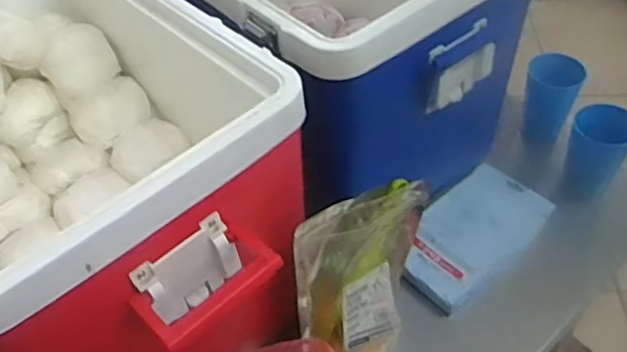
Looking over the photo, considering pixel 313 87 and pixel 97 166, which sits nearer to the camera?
pixel 313 87

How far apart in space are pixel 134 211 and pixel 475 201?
0.52 m

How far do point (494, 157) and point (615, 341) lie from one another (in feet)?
3.18

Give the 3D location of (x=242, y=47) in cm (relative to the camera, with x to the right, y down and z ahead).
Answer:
(-6.3, -11.4, 52.3)

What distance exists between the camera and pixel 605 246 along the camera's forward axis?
837mm

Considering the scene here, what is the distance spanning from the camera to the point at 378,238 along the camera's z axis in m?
0.60

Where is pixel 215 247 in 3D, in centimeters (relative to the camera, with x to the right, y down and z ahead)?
(-7.7, 5.6, 47.2)

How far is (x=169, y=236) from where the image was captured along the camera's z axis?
1.472 feet

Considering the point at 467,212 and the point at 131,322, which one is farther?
the point at 467,212

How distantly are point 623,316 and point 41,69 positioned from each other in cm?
156.8

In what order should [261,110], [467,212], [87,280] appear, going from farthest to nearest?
[467,212]
[261,110]
[87,280]

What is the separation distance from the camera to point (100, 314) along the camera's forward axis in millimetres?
429

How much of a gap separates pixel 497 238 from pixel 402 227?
0.661 feet

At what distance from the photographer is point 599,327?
5.439 ft

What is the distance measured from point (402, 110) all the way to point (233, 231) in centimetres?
23.7

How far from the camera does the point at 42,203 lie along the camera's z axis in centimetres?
65.7

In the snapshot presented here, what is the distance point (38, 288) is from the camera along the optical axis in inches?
15.26

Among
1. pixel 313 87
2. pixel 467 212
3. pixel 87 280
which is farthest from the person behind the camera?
pixel 467 212

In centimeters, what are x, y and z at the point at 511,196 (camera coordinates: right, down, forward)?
(25.6, 2.6, 79.7)

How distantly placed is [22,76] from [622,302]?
5.194 feet

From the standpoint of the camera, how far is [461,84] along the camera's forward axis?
64.1cm

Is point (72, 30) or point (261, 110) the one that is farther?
point (72, 30)

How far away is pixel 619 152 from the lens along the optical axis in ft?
2.41
